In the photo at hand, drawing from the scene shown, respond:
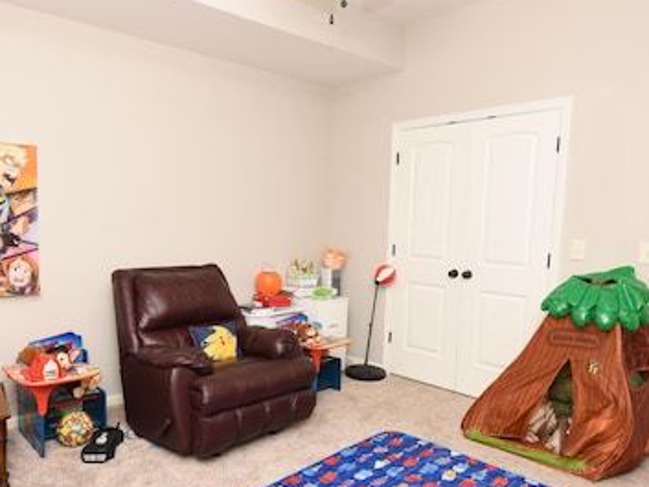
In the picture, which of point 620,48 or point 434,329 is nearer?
point 620,48

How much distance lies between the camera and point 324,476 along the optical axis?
8.74 feet

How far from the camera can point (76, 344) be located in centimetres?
311

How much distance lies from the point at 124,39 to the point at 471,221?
2.72 m

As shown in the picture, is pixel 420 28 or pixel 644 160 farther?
pixel 420 28

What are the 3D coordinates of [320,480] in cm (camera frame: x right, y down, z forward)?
(-2, 120, 262)

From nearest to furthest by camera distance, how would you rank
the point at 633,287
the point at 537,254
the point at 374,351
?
the point at 633,287 → the point at 537,254 → the point at 374,351

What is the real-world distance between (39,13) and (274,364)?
2.48 metres

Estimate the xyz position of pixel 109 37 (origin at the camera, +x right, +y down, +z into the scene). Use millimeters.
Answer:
(-1394, -1316, 3440)

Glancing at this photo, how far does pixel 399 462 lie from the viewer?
2886 millimetres

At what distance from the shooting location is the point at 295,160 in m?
4.70

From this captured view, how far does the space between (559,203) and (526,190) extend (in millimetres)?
232

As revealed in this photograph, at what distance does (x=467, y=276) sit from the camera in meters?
4.07

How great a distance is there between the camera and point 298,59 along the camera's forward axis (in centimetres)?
413

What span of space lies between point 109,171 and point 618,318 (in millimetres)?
3140

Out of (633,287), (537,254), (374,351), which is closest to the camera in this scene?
(633,287)

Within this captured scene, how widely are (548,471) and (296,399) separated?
1405 millimetres

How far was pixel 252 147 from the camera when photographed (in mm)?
4352

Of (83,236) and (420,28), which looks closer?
(83,236)

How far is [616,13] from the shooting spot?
11.3ft

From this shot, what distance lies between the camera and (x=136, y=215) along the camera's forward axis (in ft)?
11.9

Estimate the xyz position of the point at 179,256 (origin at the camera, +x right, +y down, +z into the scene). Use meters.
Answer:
(-1.09, 0.10, 3.89)

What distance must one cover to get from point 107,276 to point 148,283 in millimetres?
366
